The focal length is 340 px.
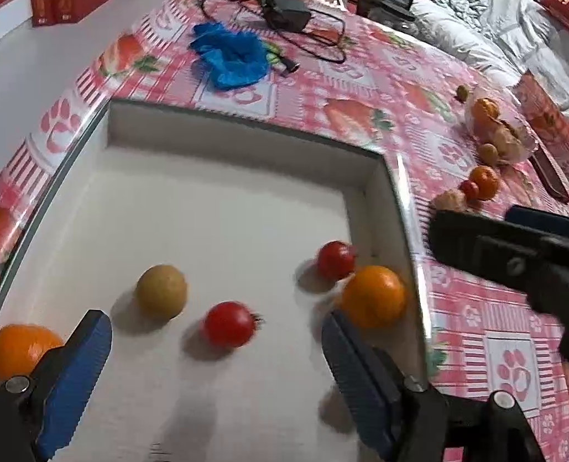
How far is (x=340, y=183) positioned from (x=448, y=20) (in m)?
2.116

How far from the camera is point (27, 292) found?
133mm

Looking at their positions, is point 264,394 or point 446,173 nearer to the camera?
point 264,394

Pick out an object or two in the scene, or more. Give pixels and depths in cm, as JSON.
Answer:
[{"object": "tan round fruit", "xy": [162, 292], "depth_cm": 14.5}, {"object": "shallow white box", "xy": [114, 126], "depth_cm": 21.4}, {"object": "blue cloth", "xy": [230, 54], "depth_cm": 33.1}]

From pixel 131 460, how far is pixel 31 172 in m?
0.180

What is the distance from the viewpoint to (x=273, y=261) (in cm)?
20.1

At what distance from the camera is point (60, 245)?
164 millimetres

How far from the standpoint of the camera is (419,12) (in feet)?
5.954

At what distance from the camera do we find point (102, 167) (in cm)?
20.6

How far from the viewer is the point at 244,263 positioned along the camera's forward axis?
0.639ft

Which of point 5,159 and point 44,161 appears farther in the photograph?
point 5,159

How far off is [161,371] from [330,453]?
95 mm

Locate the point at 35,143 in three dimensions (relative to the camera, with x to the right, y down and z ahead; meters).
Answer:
(-0.157, -0.057, 0.169)

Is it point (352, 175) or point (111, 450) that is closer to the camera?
point (111, 450)

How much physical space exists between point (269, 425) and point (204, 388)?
0.036 m

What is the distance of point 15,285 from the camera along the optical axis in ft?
0.395

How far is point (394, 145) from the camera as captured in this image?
323 millimetres

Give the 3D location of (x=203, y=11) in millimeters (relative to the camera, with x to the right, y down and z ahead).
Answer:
(-108, -336, 429)
